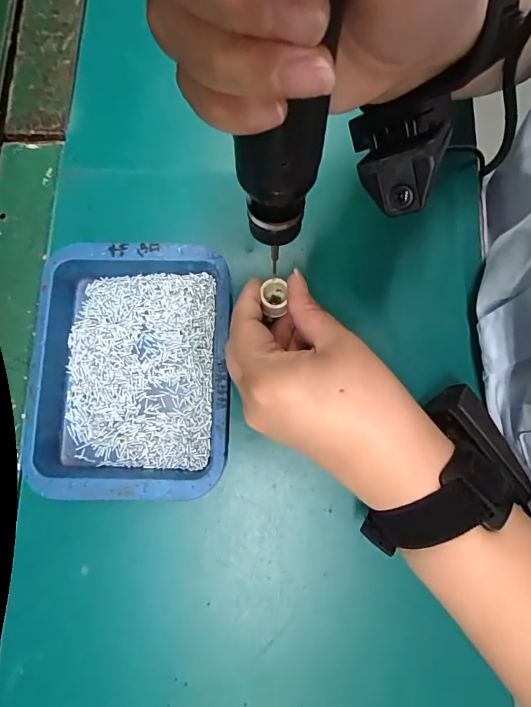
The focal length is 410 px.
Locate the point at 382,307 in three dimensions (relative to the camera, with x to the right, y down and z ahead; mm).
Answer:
(82, -32, 292)

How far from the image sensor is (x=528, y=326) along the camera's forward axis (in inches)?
9.01

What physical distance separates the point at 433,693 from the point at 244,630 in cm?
33.7

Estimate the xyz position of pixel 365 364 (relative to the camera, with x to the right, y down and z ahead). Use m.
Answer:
(0.052, 0.006, 0.215)

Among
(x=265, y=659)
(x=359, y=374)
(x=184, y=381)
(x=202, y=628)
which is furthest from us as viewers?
(x=265, y=659)

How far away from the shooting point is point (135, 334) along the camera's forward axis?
27.7 centimetres

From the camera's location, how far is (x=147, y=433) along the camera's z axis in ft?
0.874

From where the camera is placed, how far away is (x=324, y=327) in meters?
0.229

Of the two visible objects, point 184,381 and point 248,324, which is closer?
point 248,324

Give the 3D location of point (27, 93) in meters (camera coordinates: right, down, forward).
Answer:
(-0.183, -0.200, 0.319)

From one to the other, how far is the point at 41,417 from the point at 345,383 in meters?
0.187

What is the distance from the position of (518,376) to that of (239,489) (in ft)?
0.605

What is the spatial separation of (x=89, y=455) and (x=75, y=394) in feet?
0.133

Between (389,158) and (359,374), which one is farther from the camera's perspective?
(359,374)

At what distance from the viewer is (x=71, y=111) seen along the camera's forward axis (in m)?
0.313

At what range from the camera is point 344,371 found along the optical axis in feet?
0.686

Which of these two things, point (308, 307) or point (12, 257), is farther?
point (12, 257)

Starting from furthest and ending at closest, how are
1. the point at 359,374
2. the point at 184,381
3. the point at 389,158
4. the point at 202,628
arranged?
the point at 202,628
the point at 184,381
the point at 359,374
the point at 389,158

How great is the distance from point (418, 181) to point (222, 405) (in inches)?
6.24

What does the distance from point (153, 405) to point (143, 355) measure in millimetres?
34

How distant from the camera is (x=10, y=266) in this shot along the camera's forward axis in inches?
11.52

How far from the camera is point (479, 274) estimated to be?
0.296 metres

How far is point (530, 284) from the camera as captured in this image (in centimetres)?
21.8
